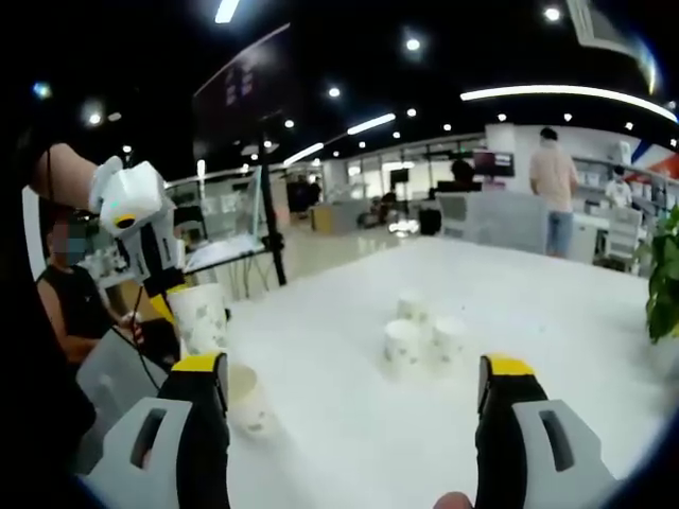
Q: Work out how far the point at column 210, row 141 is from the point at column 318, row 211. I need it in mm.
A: Looks like 4628 millimeters.
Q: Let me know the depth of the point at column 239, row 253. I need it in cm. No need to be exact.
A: The depth is 61 centimeters.
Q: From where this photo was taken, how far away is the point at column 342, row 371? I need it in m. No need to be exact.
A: 0.34 meters from the camera.
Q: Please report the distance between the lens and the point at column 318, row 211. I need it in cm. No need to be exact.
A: Estimated at 524 centimeters.
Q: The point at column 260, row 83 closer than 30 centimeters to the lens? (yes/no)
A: no
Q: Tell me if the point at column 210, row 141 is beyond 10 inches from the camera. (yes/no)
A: yes
